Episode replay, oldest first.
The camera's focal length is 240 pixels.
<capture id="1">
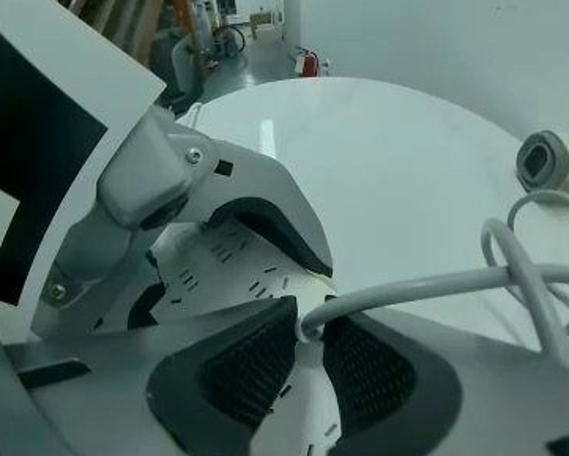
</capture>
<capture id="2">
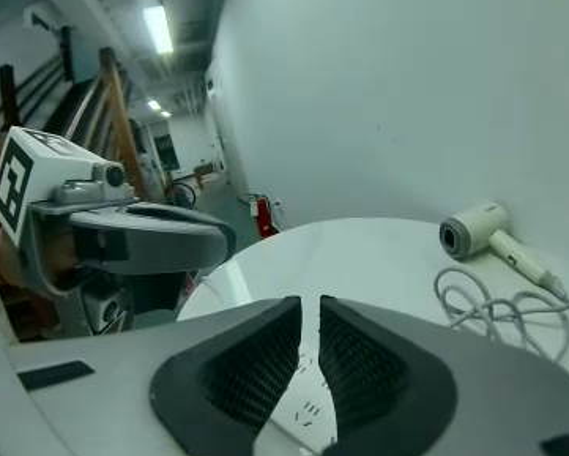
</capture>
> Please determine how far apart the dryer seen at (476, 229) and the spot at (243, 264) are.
47.2 cm
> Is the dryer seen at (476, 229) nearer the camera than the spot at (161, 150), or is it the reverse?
the dryer seen at (476, 229)
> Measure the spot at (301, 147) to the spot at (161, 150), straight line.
363.5 cm
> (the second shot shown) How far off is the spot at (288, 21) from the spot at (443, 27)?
68.5 cm
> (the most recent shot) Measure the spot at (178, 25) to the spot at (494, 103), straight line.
321.9 cm
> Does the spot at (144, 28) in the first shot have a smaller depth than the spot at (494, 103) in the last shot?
no
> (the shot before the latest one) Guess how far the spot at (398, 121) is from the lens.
29.2 cm
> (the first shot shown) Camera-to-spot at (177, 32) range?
154.3 cm
